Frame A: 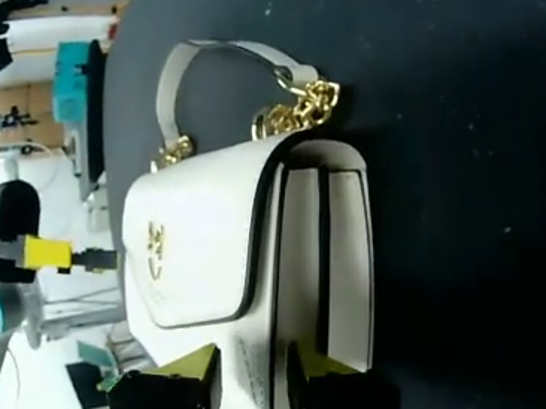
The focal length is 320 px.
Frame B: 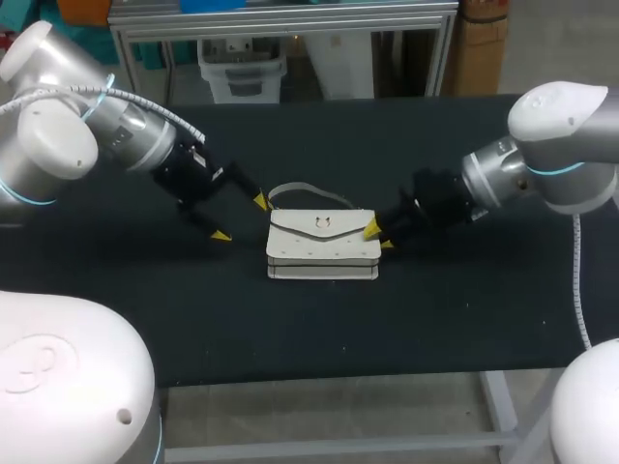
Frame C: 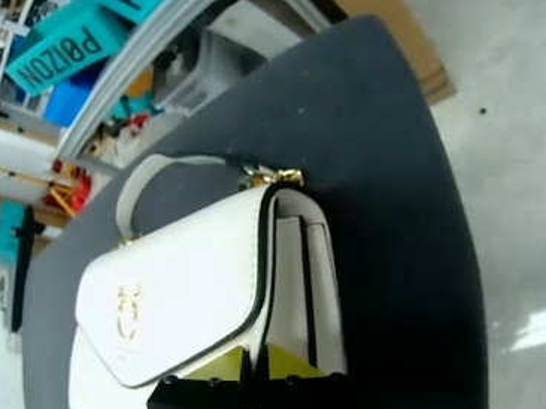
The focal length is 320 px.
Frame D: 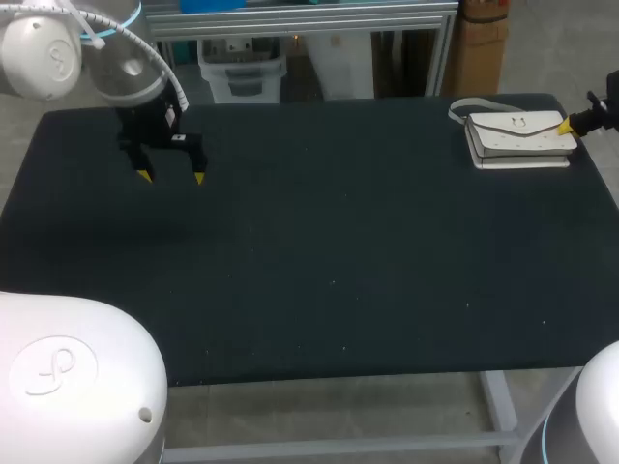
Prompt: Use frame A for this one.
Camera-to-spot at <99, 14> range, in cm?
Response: 258.3 cm

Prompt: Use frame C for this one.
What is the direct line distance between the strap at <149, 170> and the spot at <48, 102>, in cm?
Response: 82.9 cm

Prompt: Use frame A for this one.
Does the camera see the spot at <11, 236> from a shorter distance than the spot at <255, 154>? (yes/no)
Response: no

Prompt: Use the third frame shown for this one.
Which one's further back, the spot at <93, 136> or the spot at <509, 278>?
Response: the spot at <93, 136>

